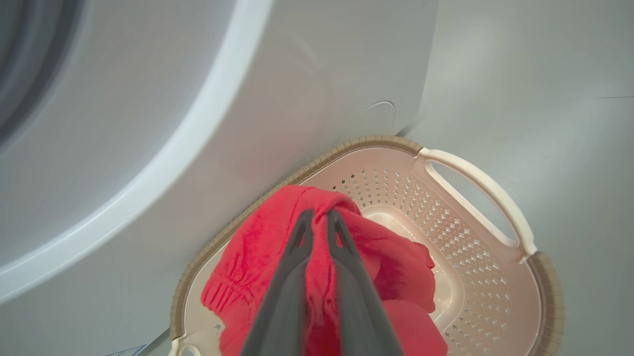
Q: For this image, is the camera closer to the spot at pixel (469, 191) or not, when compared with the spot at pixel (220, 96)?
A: no
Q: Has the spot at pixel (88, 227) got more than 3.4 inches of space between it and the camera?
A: yes
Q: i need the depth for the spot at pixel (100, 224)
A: approx. 6.2 inches
